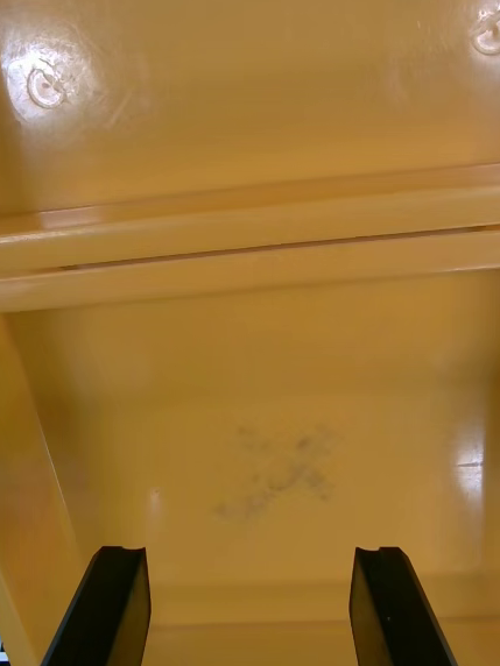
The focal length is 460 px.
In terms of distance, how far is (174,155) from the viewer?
225mm

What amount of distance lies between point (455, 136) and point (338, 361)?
0.13 metres

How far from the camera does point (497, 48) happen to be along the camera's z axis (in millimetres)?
203

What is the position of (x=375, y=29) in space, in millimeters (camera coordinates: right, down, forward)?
(56, -134, 202)

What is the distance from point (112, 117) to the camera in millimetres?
220

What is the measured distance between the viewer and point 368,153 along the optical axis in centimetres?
22.0

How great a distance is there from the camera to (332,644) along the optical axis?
1.031 feet

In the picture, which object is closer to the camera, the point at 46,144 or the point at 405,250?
the point at 405,250

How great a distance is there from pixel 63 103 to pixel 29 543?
24.1 centimetres

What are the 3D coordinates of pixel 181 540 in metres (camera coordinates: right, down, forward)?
(-0.046, 0.140, 0.308)

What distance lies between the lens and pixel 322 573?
0.31 m

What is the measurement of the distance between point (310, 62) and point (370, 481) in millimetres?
234

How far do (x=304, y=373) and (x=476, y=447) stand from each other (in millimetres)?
116

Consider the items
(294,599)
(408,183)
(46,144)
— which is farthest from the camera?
(294,599)

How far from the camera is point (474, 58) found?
20.5 cm

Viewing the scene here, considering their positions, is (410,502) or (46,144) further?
(410,502)

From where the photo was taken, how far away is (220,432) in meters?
0.28

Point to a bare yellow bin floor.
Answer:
(274,477)
